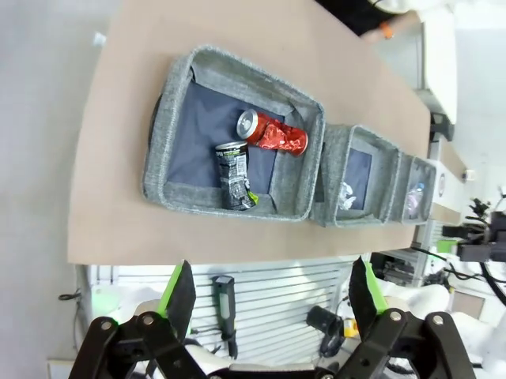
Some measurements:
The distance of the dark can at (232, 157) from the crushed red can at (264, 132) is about 6.8 centimeters.
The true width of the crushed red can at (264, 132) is 5.3 centimeters.
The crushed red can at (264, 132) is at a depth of 45.9 centimeters.
